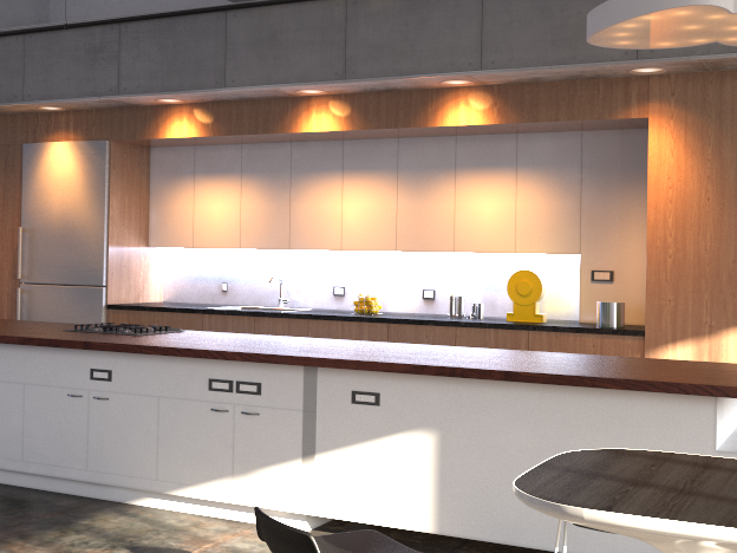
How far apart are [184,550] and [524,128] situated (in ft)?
12.8

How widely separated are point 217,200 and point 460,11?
3.02m

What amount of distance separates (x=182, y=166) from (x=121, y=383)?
342 centimetres

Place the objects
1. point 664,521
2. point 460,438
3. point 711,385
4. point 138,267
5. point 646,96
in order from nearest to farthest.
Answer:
point 664,521, point 711,385, point 460,438, point 646,96, point 138,267

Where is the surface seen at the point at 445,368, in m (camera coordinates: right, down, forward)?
(0.38, 0.44, 5.12)

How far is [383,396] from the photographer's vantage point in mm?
5403

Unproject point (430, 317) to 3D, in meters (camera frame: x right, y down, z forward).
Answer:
(0.47, 0.31, 7.93)

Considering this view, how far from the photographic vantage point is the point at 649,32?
5.33 m

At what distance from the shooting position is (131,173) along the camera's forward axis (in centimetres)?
907

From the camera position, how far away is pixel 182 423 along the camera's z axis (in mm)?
5943

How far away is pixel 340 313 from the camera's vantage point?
8.15 metres

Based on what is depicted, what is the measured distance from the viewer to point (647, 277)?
689cm

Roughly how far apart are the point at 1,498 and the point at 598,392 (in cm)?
360

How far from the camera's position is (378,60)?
7.18m

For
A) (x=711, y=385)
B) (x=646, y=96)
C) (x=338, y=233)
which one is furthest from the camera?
(x=338, y=233)

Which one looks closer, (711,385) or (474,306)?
(711,385)

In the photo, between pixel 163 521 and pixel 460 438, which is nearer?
pixel 460 438

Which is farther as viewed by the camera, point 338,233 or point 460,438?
point 338,233

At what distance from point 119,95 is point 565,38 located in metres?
3.55

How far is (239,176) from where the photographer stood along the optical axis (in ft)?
29.2

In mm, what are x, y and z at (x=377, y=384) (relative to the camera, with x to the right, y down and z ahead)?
(45, 556, 5416)

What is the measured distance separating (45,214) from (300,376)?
14.3 feet

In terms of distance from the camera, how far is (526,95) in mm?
7246
